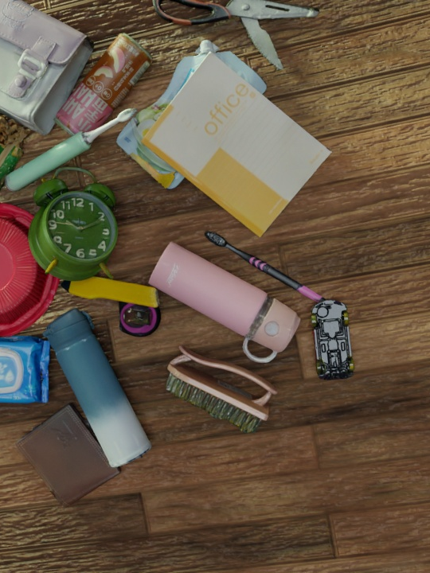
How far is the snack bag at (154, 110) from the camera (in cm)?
97.0
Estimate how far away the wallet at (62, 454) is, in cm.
103.8
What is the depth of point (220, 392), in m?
0.94
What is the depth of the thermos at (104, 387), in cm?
100.6
